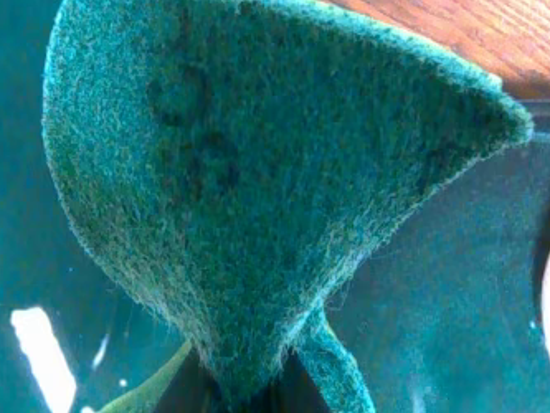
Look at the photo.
### i need the depth for the surface at (443, 232)
Give it in mm. A rough figure will do.
295

### Let me know whether the surface at (258, 313) is farther from the camera than 51mm. Return a boolean.
true

### So how far is the surface at (443, 232) from the surface at (208, 50)? Give it in mm. A rough figure will do.
247

